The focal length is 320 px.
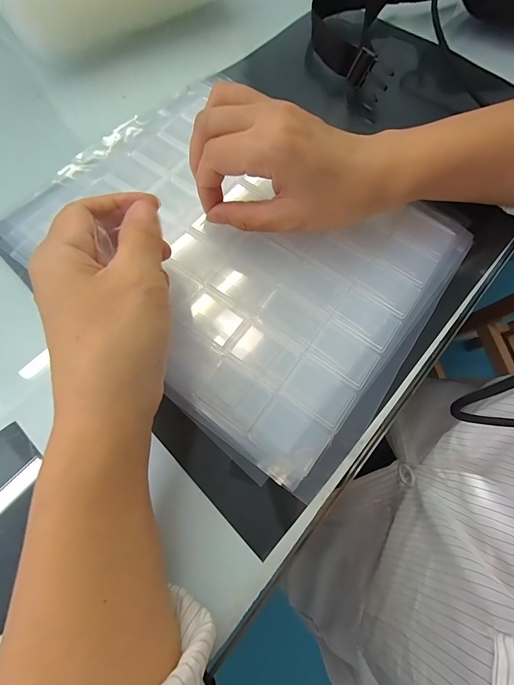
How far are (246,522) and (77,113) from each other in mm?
487

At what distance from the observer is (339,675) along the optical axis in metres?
0.35

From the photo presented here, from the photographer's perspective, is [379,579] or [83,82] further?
[83,82]

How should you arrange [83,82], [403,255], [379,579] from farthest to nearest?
[83,82] → [379,579] → [403,255]

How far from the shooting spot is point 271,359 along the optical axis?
0.20 m

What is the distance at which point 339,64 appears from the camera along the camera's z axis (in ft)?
1.04

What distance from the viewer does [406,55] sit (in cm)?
39.0

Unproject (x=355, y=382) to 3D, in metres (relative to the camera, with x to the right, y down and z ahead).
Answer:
(0.062, 0.025, 0.201)

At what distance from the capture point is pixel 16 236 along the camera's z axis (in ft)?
0.79

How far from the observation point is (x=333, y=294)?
0.730 feet

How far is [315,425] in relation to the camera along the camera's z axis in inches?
7.61

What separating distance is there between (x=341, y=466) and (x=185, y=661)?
0.12 meters

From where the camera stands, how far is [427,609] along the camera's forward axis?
8.01 inches

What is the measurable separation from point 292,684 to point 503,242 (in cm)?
52.0

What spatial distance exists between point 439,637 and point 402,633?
0.139 ft

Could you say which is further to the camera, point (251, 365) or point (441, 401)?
point (441, 401)

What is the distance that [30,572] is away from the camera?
0.12 meters

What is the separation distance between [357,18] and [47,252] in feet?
1.49

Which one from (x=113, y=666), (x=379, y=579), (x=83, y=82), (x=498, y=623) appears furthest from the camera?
(x=83, y=82)

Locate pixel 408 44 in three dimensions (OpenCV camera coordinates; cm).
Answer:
(18.5, -36.5, 38.0)

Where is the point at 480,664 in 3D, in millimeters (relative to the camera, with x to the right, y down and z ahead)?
(105, 150, 151)

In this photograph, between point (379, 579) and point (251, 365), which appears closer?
point (251, 365)

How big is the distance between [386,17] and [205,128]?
37.7cm
